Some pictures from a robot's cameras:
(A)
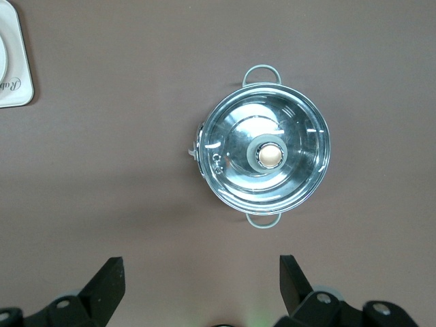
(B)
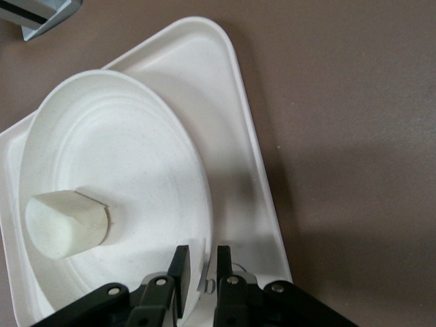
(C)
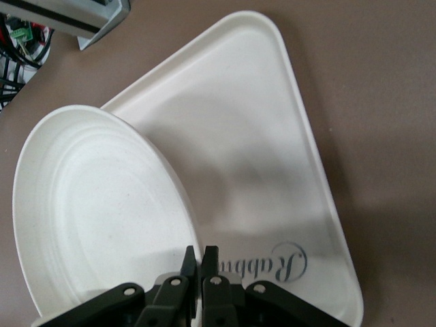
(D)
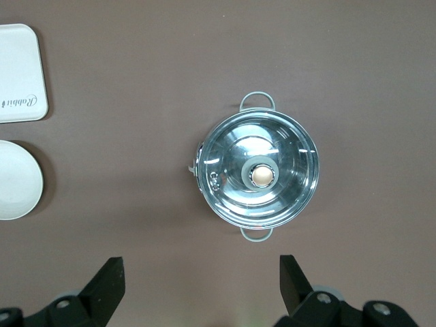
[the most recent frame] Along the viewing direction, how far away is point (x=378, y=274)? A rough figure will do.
69 centimetres
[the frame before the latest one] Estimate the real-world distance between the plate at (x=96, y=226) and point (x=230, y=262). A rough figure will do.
12 centimetres
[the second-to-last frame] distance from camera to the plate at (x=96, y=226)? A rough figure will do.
22 centimetres
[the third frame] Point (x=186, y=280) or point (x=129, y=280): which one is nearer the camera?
point (x=186, y=280)
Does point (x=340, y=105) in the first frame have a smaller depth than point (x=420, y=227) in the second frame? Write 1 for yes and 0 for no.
0
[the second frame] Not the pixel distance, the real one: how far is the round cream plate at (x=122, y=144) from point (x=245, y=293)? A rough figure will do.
15 centimetres
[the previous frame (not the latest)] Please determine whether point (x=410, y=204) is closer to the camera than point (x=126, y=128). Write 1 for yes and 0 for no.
1
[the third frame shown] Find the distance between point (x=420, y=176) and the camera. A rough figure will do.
14 centimetres
